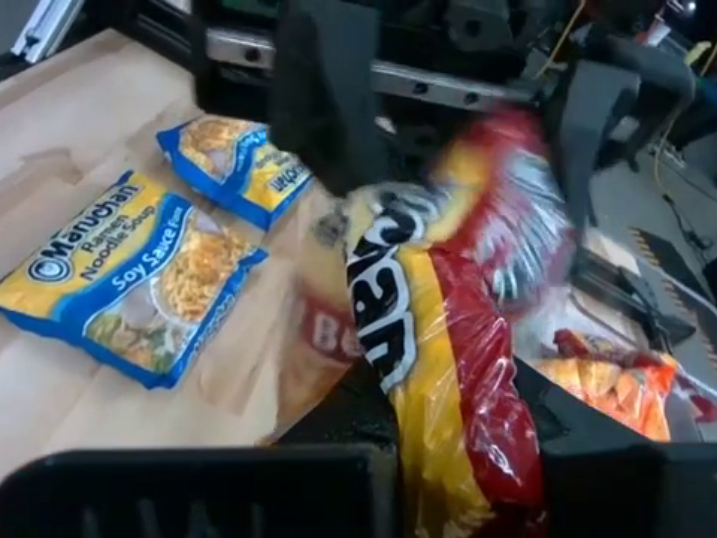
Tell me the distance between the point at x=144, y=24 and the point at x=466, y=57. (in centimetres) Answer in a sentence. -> The 3D distance between the point at x=144, y=24 and the point at x=466, y=57 comes to 46.1 cm.
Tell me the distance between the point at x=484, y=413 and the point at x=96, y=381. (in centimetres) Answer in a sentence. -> The 3D distance between the point at x=484, y=413 and the point at x=96, y=381 comes to 28.1 cm.
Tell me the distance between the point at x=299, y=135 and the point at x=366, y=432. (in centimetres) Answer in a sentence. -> The 3D distance between the point at x=299, y=135 and the point at x=366, y=432 comes to 12.3 cm.
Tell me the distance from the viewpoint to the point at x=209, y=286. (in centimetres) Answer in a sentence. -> From the viewpoint of this photo, the point at x=209, y=286 is 32.7 cm away.
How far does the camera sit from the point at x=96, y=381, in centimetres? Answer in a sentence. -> The distance between the camera and the point at x=96, y=381 comes out to 28.8 cm.
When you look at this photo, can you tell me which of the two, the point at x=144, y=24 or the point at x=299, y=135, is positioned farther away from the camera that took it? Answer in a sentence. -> Between the point at x=144, y=24 and the point at x=299, y=135, the more distant from the lens is the point at x=144, y=24.
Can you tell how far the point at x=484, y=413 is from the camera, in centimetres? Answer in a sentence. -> The point at x=484, y=413 appears at a camera distance of 6.5 cm.
